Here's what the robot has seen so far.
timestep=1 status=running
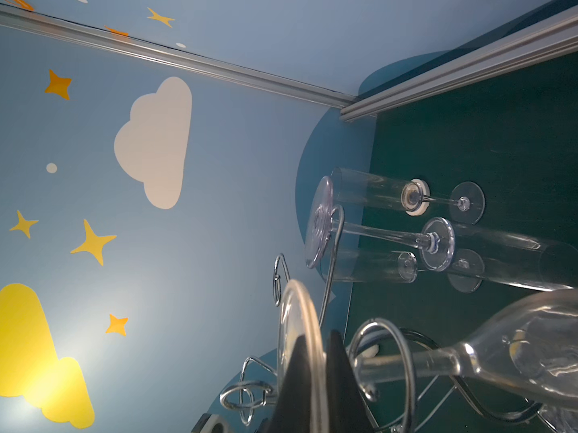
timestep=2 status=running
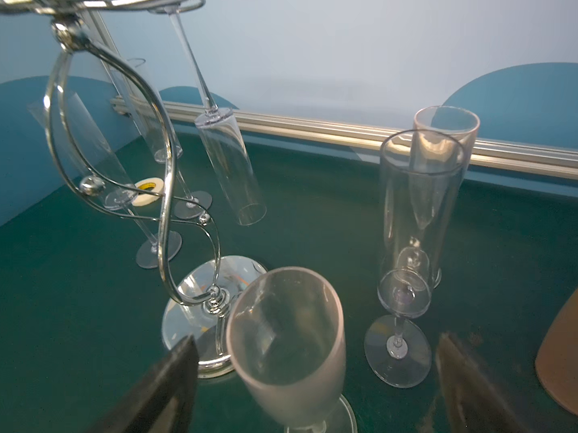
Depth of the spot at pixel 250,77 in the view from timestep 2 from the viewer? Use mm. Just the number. 565
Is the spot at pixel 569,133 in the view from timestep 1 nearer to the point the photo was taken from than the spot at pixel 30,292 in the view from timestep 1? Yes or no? yes
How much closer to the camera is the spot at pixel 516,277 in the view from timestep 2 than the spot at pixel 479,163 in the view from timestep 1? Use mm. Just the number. 77
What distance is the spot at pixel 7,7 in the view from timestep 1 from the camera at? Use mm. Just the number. 573
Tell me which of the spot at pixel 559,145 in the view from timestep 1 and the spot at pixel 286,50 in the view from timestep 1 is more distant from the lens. spot at pixel 286,50 in the view from timestep 1
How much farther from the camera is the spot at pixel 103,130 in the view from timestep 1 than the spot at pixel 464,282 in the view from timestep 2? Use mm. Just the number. 337
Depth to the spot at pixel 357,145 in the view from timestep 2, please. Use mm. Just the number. 484
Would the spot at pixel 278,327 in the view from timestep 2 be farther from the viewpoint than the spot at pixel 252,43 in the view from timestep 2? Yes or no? no
